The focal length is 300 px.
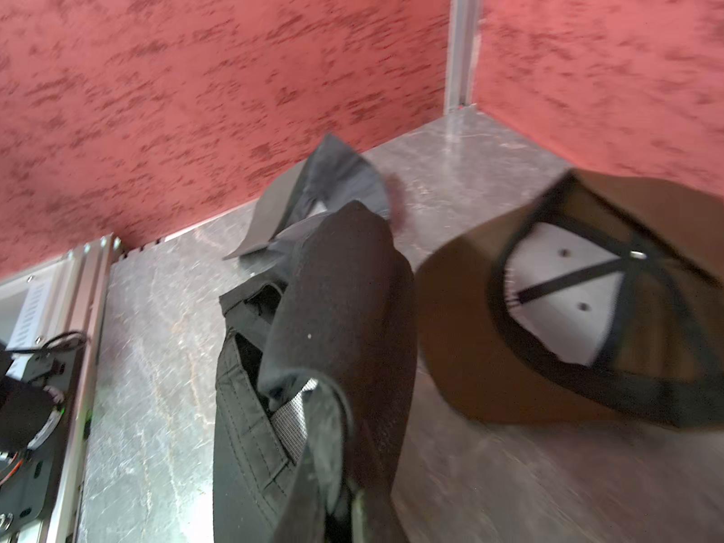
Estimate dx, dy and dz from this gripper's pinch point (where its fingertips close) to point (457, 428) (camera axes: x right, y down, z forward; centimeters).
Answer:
(8.7, 8.3, 19.0)

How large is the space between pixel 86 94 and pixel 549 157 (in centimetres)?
68.0

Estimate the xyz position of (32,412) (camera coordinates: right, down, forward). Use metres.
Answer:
(-0.352, 0.140, 0.303)

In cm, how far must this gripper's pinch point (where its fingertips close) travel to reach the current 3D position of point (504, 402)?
22.7

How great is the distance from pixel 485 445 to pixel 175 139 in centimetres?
57.6

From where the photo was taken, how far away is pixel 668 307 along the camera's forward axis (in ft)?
0.951

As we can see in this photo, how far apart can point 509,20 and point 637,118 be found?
0.242m

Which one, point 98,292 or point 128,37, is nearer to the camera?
point 128,37

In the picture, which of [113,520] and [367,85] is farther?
[367,85]

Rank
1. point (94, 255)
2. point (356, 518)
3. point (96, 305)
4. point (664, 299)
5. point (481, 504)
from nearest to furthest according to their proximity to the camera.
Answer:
1. point (356, 518)
2. point (481, 504)
3. point (664, 299)
4. point (96, 305)
5. point (94, 255)

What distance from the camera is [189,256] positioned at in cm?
46.9

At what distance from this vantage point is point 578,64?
1.415 feet

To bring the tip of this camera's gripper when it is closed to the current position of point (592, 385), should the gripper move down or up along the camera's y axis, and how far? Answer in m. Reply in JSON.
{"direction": "down", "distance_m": 0.038}

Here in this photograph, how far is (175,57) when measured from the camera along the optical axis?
1.357 ft

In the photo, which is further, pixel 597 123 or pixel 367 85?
pixel 367 85

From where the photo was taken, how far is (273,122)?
20.91 inches

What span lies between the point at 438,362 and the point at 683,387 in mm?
183

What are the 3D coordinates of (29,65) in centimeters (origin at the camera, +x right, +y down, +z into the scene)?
(-42.5, -24.4, 35.4)

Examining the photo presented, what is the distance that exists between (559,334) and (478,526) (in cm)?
18.0

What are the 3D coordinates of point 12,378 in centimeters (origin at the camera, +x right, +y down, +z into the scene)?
(-36.7, 10.5, 29.6)

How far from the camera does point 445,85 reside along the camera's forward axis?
0.632 meters

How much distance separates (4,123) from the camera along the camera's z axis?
375 mm

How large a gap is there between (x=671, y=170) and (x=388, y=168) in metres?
0.355

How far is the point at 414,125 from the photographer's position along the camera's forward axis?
66.3 cm

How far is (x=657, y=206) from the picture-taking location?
23.2 centimetres

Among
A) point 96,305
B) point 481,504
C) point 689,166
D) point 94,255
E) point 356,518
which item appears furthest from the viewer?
point 94,255

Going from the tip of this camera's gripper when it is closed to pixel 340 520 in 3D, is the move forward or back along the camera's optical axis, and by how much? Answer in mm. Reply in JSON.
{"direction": "back", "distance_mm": 28}
